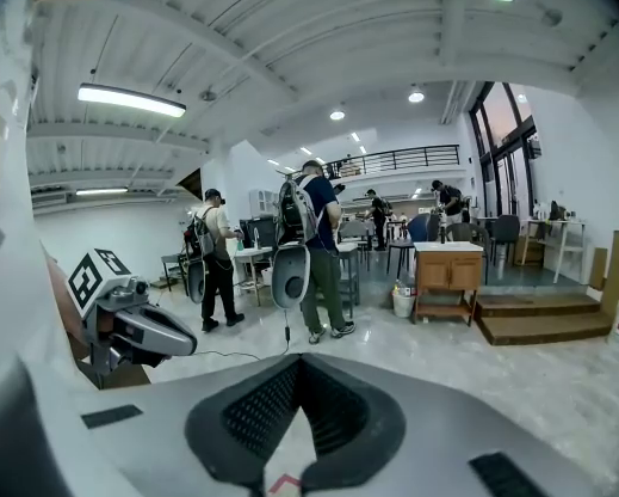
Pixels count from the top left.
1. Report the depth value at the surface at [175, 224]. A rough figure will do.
Looking through the camera, the surface at [175, 224] is about 5.2 m away.
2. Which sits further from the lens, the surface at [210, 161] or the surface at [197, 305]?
Of the surface at [197, 305] and the surface at [210, 161], the one sitting further away is the surface at [210, 161].
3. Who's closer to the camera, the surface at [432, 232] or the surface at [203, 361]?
Checking the surface at [432, 232] against the surface at [203, 361], the one with less depth is the surface at [203, 361].
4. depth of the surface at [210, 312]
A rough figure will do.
The estimated depth of the surface at [210, 312] from the camera is 1.9 m.
